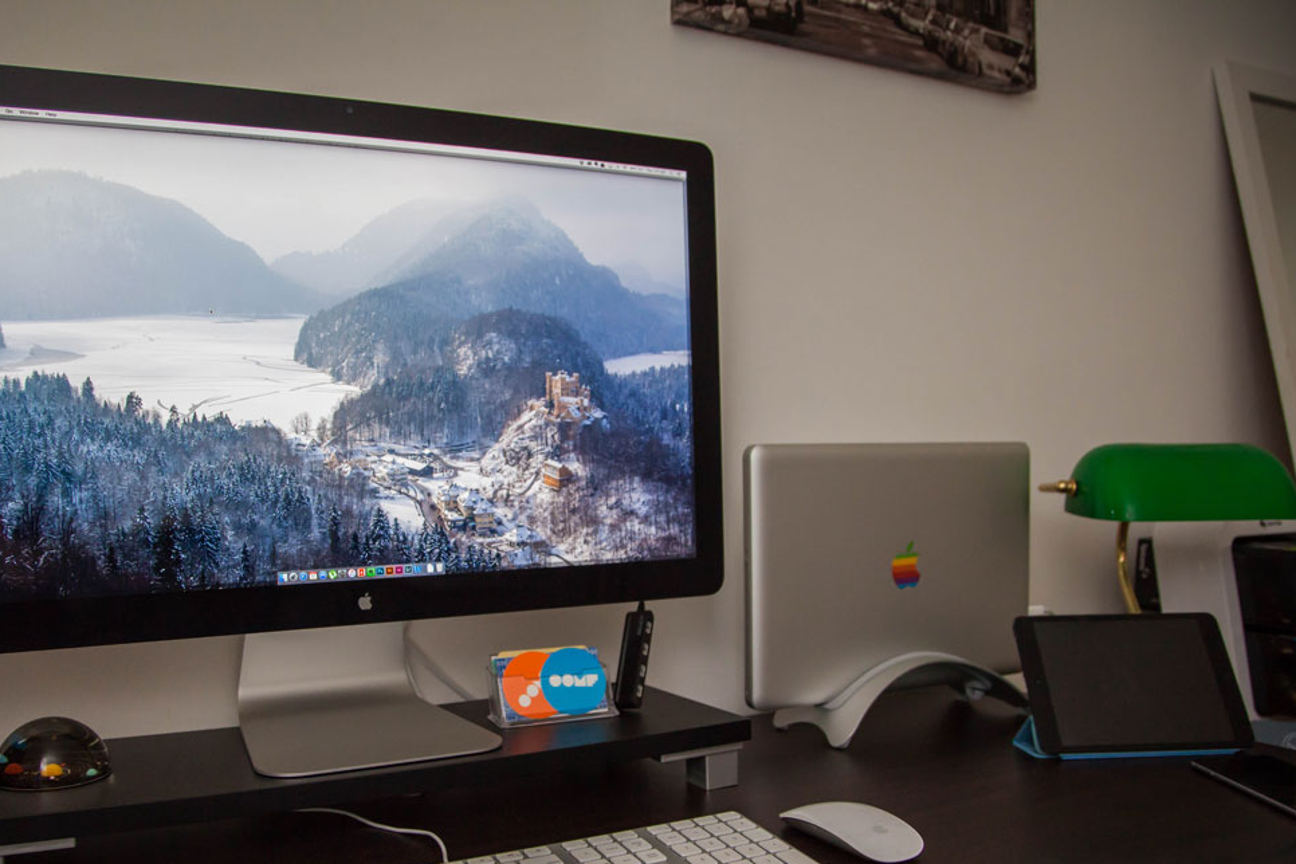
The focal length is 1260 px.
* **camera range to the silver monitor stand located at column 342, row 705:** 100 cm.
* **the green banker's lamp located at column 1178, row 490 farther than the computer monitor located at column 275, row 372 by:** 35 cm.
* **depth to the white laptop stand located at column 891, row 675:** 115 cm.
